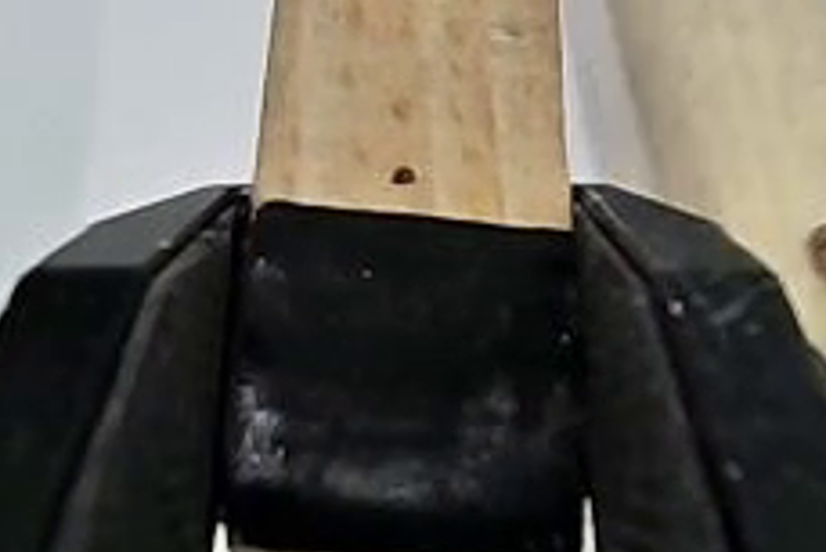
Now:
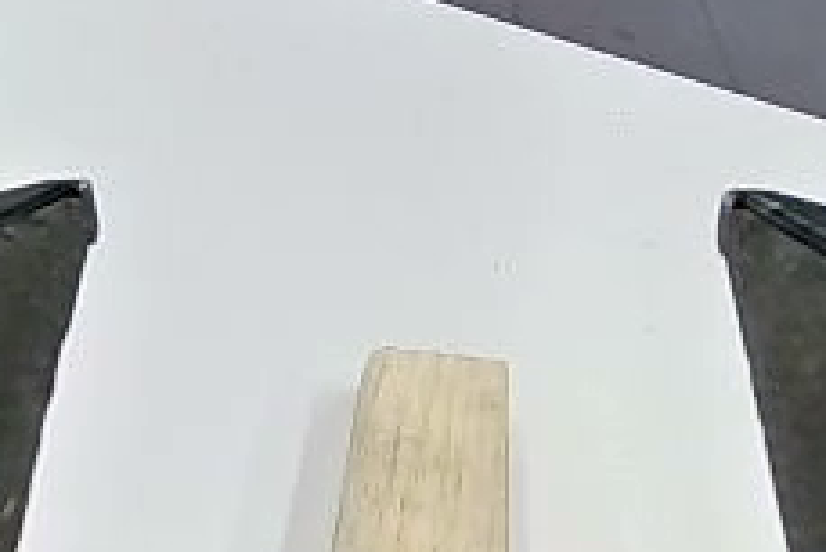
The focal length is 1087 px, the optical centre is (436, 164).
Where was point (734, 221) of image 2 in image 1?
on the gripper
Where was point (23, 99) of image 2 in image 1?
out of view
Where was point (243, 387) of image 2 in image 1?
out of view
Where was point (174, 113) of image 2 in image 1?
out of view
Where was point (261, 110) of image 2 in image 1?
out of view
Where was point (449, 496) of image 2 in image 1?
[769, 11]
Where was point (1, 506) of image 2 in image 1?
on the gripper
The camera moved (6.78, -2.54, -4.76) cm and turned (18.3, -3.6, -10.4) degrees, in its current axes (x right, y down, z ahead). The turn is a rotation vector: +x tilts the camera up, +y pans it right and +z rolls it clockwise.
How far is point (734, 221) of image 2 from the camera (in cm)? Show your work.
Same point in image 1: it moves with the camera, so can't triangulate
Depth ≈ 9.8 cm
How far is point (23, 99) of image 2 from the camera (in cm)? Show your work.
Same point in image 1: out of view, so can't triangulate
Depth ≈ 33.0 cm
